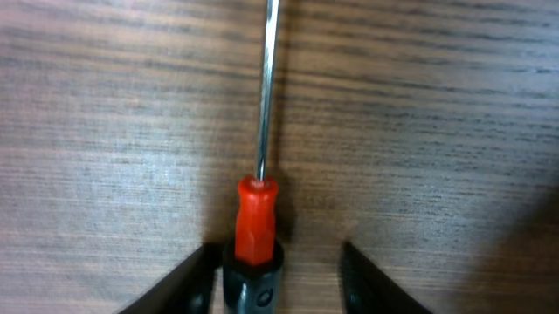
> Which is farther away in this picture, the spot at (84, 15) or the spot at (234, 187)?
The spot at (234, 187).
> From where this photo was taken, how far away is the spot at (496, 172)?
Approximately 81 mm.
> I want to know how far the spot at (536, 91) is from the camera.
Approximately 70 mm.
> What distance separates the spot at (127, 85) from the camera?
Approximately 69 mm.
> Guess how far the spot at (397, 153) is from the lens.
Approximately 78 mm.
> What distance separates the spot at (519, 44) from the camera?
Approximately 64 mm.
